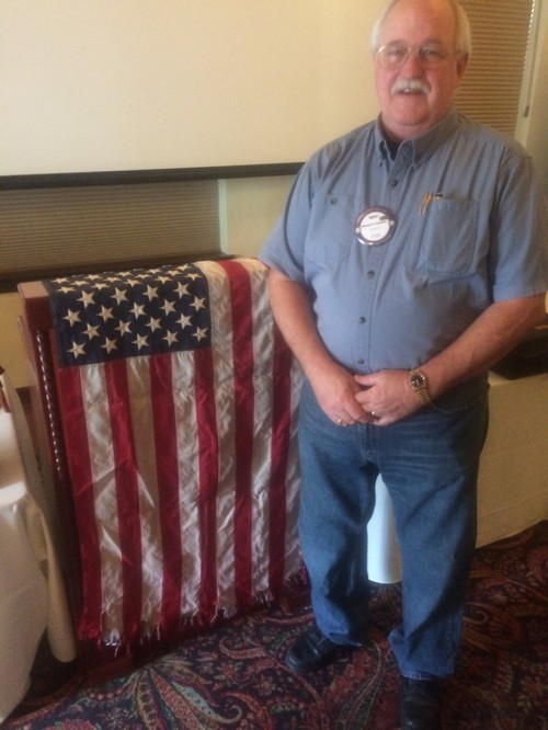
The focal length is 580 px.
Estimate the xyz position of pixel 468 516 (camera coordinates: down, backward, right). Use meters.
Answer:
(0.33, -1.24, 0.42)

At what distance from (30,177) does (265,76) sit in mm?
1091

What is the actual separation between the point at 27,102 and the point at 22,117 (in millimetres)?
60

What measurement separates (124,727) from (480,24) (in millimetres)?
3497

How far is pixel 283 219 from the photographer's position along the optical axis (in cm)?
133

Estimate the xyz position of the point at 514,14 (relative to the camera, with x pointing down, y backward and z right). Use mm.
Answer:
(-1903, -3148, 1307)

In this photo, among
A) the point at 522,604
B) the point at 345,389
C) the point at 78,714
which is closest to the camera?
the point at 345,389

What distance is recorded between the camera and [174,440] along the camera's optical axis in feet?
4.52

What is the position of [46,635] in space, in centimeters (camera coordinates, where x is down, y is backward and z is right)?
(75, -160, -63)

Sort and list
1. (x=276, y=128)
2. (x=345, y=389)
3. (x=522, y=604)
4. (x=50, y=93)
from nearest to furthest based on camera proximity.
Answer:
(x=345, y=389) → (x=522, y=604) → (x=50, y=93) → (x=276, y=128)

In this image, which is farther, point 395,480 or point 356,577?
point 356,577

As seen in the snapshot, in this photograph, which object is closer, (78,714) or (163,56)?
(78,714)

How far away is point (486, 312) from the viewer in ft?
3.69

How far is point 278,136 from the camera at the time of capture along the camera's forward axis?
2676 millimetres

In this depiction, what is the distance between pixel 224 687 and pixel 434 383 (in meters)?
0.95

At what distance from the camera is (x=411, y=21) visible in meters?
1.07

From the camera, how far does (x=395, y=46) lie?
43.4 inches

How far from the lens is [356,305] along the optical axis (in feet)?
3.83

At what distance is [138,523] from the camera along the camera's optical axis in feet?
4.62

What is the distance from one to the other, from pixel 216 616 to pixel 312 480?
0.52 metres

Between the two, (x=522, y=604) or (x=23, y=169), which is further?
(x=23, y=169)

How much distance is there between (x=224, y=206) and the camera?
9.37ft

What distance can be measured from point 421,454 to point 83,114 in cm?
192
